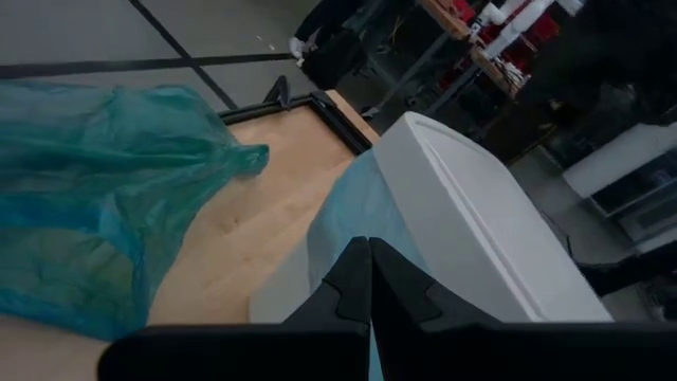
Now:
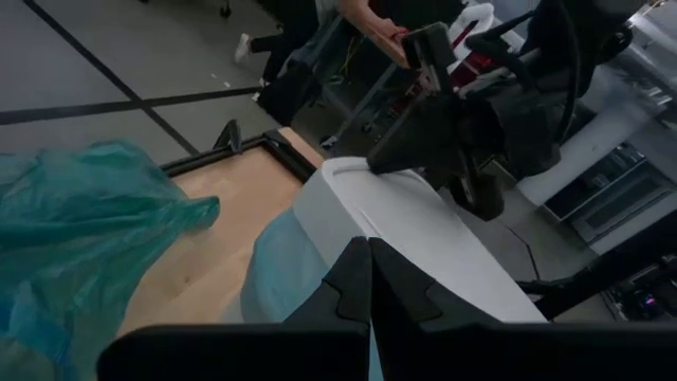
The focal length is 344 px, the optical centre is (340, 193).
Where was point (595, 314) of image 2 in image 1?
[631, 315]
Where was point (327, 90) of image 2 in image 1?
[372, 59]
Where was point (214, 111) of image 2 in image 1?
[259, 73]
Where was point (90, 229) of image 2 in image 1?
[155, 162]
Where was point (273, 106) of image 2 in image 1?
[316, 73]
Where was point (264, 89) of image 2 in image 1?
[310, 54]
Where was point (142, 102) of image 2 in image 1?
[191, 60]
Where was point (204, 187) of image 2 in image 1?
[254, 138]
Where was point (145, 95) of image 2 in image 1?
[195, 54]
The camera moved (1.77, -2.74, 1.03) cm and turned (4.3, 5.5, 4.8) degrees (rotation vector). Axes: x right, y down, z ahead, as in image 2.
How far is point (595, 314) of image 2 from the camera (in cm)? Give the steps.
Match in image 1: (631, 315)
Lens distortion: small
Corrected for the turn = (631, 315) rotated by (-4.3, -5.5, -4.8) degrees = (594, 312)
Parallax in y = 312 - 314 = -2 px, too small to triangulate
Depth: about 424.0 cm
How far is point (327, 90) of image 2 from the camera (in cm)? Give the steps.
Match in image 1: (372, 59)
Lens distortion: small
Corrected for the turn = (372, 59) rotated by (-4.3, -5.5, -4.8) degrees = (329, 87)
Parallax in y = 87 - 90 = -3 px, too small to triangulate
Depth: about 295.2 cm
